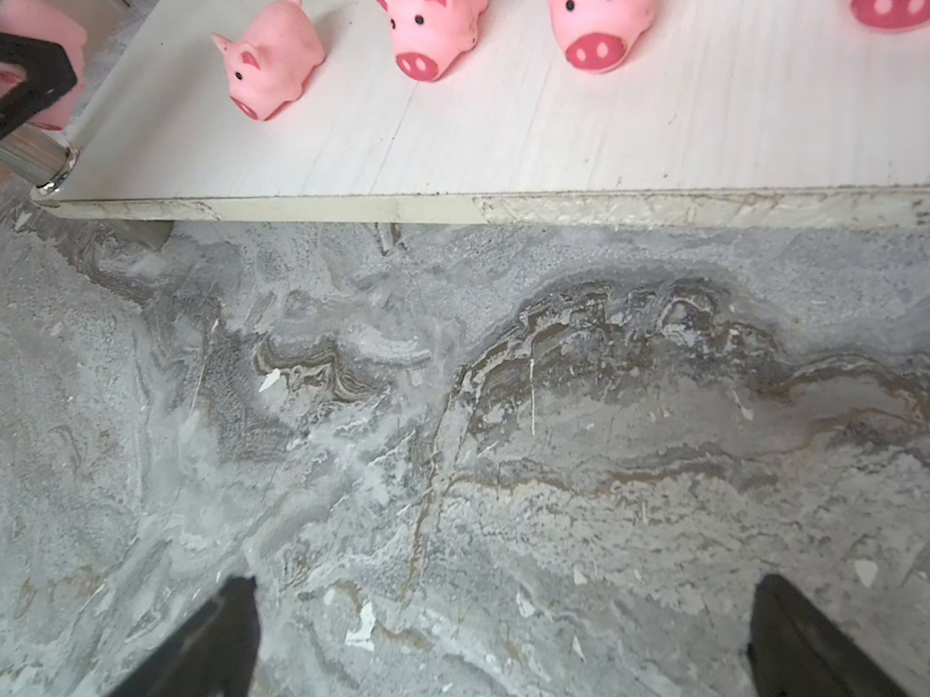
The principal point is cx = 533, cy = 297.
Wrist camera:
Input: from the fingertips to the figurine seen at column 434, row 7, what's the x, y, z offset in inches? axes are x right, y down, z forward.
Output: (-1.0, -5.5, 3.8)
